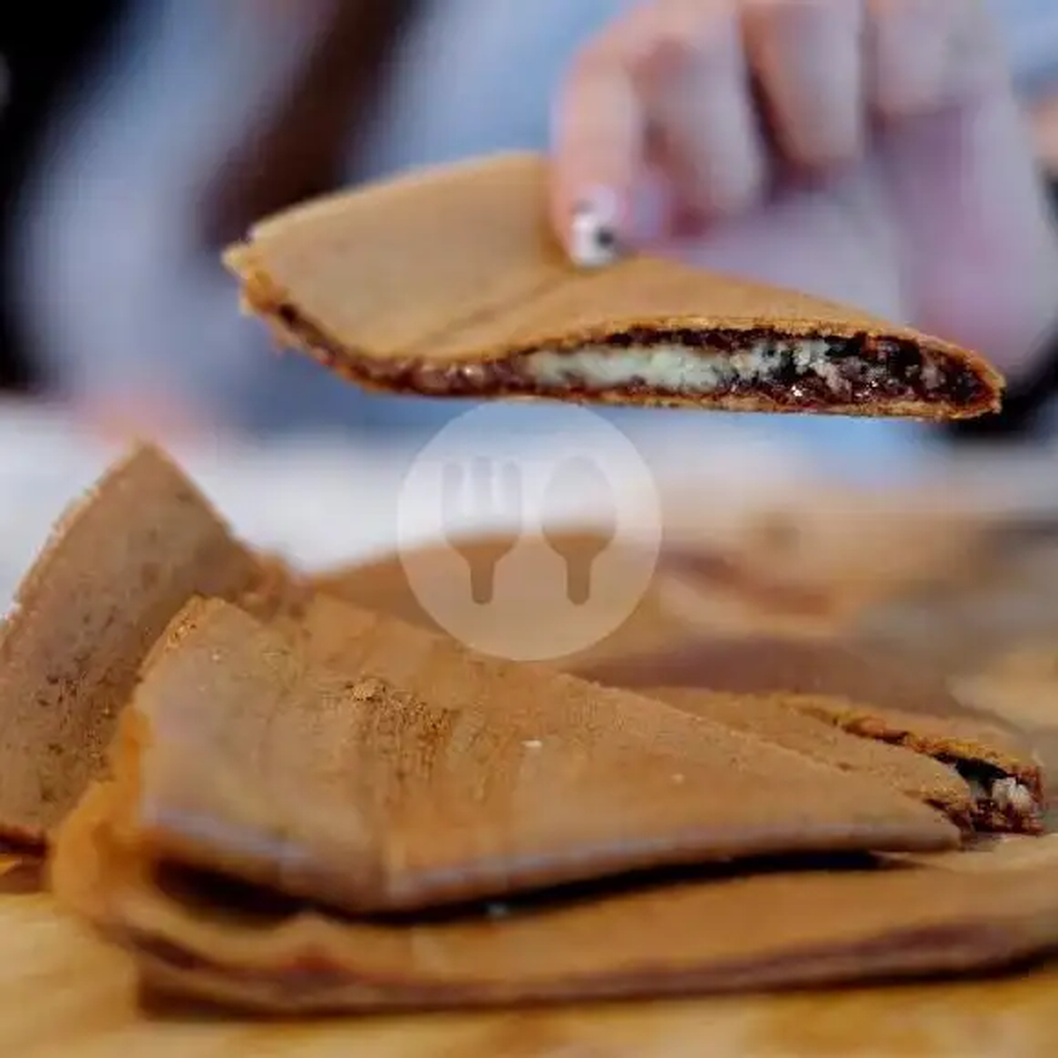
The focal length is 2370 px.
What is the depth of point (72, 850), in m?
0.297
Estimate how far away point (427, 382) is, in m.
0.386
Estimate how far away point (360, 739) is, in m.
0.312
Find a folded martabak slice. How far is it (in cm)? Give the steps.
Location: (458, 768)
Edges: (137, 739), (954, 834)
Span in pixels = sqrt((954 - 137)**2 + (834 - 739)**2) = 823 px
Actual span ~ 10.5 cm
Depth = focal length * actual span / span in pixels = 2370 * 10.5 / 823 = 30.2 cm
